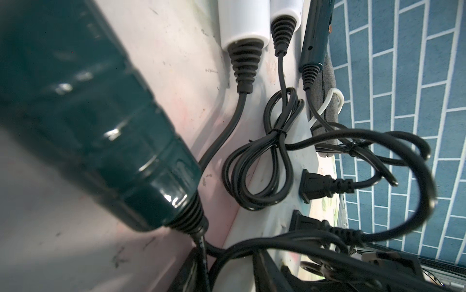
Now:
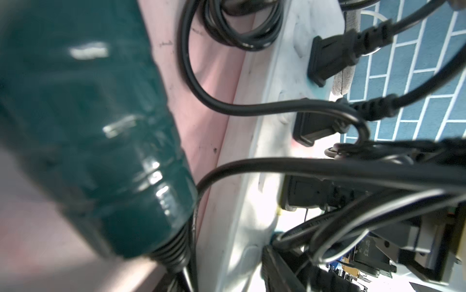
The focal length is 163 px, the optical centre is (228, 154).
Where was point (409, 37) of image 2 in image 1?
[384, 91]
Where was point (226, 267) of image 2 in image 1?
out of view
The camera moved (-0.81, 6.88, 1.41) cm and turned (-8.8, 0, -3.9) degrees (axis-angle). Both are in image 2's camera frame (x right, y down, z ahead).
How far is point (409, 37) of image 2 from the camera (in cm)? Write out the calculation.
Same point in image 1: (384, 91)
Lens distortion: small, but non-square pixels can throw off triangulation
Depth by eye ~ 38.8 cm
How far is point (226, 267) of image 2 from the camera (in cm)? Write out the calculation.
Same point in image 1: out of view, so can't triangulate
Depth by eye ~ 8.3 cm
